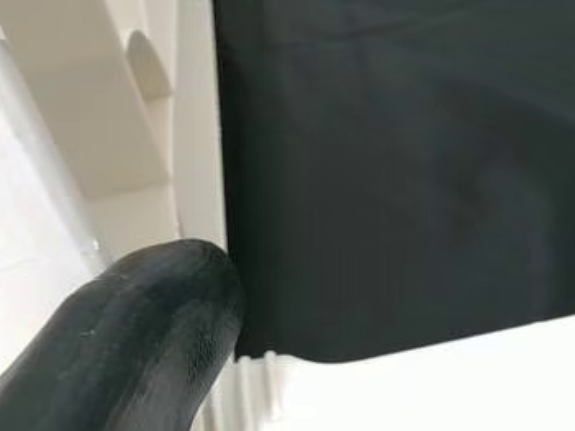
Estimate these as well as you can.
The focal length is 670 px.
How far away from the viewer does the spot at x=323, y=223 sit in cm? Answer in a sentence.

The spot at x=323, y=223 has a depth from the camera of 23 cm.

The spot at x=231, y=415 closer than 6 cm to the lens?

No.

How far into the scene is the spot at x=120, y=272, counting from the camera in cm? Answer in a sentence.

The z-distance from the camera to the spot at x=120, y=272 is 8 cm.

Which is further into the scene, the spot at x=469, y=82 or the spot at x=541, y=228? Answer in a sentence.

From the camera's viewpoint, the farther of the spot at x=469, y=82 and the spot at x=541, y=228 is the spot at x=469, y=82.

Measure the straight-line distance from the spot at x=323, y=223 to the spot at x=397, y=27. Report lengths in cm. Answer in a sentence.

Going straight from the spot at x=323, y=223 to the spot at x=397, y=27 covers 14 cm.

Depth to the spot at x=320, y=146, please. Report lengths in cm. Answer in a sentence.

The spot at x=320, y=146 lies at roughly 26 cm from the camera.

